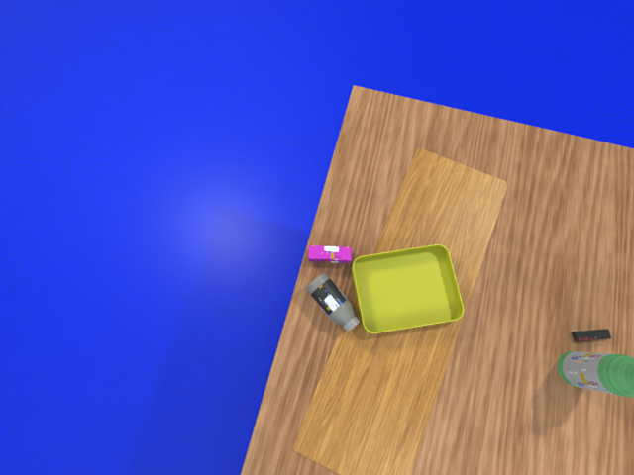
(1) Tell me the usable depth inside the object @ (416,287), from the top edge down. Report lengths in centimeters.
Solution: 2.3
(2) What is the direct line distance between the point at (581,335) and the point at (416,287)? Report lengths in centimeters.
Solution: 30.9
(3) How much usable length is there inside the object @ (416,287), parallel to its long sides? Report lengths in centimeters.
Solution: 18.4
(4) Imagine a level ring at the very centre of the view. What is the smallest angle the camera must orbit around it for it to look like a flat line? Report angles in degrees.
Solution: 75
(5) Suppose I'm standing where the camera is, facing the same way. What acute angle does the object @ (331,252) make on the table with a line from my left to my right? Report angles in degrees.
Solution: 2
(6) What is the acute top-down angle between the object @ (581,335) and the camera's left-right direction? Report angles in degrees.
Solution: 5
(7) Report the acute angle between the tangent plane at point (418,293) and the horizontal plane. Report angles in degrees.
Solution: 0
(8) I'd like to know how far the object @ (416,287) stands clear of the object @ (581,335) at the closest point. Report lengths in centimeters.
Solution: 21.0
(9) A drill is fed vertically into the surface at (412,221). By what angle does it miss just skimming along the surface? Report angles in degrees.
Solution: 90
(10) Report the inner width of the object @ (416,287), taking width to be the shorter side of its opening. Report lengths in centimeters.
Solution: 14.1
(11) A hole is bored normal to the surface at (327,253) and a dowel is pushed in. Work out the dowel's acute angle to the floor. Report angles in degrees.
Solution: 88
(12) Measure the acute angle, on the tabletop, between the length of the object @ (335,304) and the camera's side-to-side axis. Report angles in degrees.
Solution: 51
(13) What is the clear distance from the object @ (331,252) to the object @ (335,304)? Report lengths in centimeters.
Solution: 2.5
